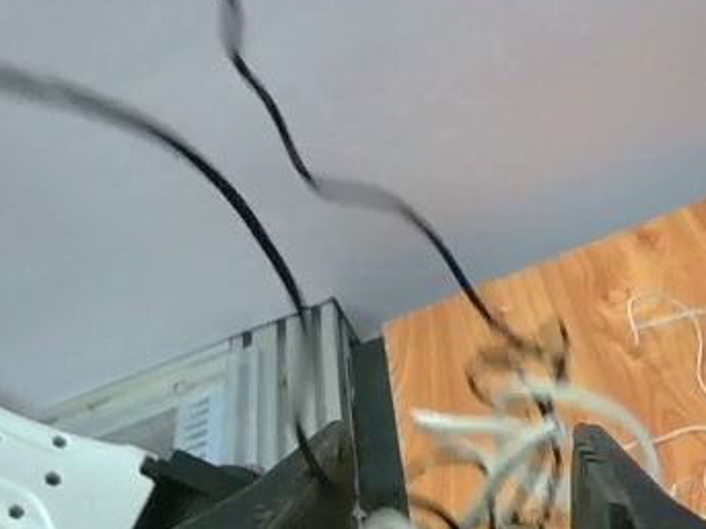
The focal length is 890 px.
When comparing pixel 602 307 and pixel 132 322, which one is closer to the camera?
pixel 602 307

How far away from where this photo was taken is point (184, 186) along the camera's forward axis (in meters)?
0.658

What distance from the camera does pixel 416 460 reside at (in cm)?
55.3

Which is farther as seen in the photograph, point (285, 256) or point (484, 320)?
point (285, 256)

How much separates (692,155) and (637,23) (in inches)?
4.67

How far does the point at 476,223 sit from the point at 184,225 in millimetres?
216

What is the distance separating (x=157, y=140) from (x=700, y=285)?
379 mm

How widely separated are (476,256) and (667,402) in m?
0.235

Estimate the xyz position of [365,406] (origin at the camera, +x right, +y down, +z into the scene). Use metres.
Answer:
(0.011, 0.101, 0.627)

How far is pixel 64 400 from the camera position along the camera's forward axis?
762 millimetres

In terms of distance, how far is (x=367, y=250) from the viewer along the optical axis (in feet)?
2.276

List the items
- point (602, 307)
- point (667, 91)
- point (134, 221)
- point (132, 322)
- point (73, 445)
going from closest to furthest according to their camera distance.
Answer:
point (73, 445), point (602, 307), point (667, 91), point (134, 221), point (132, 322)

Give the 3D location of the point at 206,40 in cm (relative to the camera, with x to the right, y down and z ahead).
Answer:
(-8.9, -14.2, 59.9)

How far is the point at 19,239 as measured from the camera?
67.7 cm

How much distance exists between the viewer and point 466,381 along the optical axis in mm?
585

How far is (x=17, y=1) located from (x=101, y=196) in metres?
0.138

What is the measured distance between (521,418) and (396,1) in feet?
0.916

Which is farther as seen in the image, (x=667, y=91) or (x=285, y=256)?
(x=285, y=256)

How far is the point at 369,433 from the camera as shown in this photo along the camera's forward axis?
1.979 ft

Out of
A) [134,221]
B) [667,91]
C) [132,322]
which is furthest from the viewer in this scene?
[132,322]

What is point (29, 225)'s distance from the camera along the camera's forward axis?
67.0cm

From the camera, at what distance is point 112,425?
2.343ft

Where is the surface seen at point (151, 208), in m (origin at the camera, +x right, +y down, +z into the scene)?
(-0.139, -0.038, 0.667)
